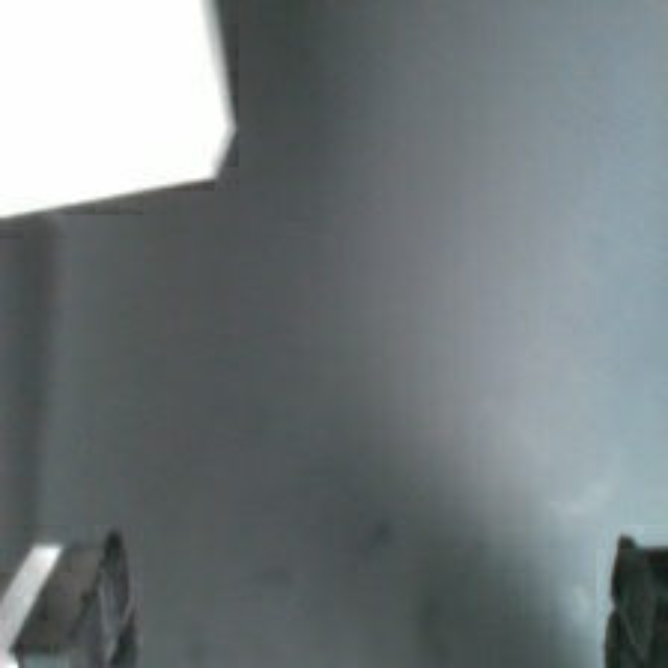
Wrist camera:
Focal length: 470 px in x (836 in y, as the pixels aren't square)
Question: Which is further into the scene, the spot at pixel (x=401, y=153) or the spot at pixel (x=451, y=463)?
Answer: The spot at pixel (x=451, y=463)

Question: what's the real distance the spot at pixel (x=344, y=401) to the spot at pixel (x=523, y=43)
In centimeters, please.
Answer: 8.8 centimetres

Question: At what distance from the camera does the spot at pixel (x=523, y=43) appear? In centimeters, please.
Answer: 14.2 centimetres

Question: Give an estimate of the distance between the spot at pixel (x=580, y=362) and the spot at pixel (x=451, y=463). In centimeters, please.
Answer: 4.9 centimetres

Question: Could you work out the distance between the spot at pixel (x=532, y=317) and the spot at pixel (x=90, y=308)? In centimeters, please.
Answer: 15.2 centimetres

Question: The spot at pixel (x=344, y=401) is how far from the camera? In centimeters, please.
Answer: 17.1 centimetres

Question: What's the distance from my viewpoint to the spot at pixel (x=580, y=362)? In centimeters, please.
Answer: 16.7 centimetres

